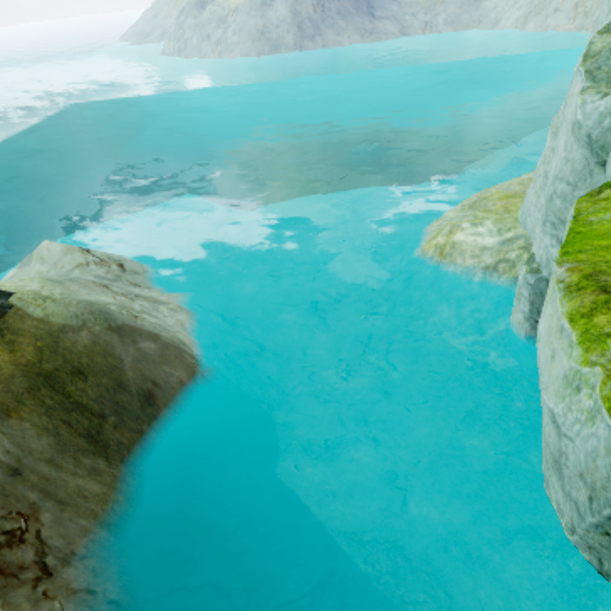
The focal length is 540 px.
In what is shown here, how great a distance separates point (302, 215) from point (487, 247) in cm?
490

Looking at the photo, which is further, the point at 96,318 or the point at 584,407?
the point at 96,318

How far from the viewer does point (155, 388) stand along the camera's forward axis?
6486 mm

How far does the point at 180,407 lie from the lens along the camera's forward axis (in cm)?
663

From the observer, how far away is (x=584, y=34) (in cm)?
3151

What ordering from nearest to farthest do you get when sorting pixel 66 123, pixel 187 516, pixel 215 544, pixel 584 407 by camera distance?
pixel 584 407 < pixel 215 544 < pixel 187 516 < pixel 66 123

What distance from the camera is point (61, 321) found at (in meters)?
6.24

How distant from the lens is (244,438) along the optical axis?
6709mm

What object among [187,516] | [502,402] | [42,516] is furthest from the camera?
[502,402]

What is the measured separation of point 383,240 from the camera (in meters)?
10.8

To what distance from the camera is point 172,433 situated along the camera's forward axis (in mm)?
6385

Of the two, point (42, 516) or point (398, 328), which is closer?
point (42, 516)

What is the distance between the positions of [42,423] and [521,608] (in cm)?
481

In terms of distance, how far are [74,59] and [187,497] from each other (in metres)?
78.8

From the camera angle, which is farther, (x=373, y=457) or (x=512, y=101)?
(x=512, y=101)

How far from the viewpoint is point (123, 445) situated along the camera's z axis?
5.87 meters

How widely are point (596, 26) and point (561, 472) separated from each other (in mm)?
6441

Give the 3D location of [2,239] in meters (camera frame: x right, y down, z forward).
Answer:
(-18.33, -3.92, 33.81)

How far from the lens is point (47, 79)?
67.4 meters

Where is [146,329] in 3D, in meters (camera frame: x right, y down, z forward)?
(-2.01, 0.33, 6.97)

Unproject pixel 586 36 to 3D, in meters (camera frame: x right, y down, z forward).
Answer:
(16.33, -15.48, 31.39)

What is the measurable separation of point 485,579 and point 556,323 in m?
2.86

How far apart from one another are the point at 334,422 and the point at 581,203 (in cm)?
382
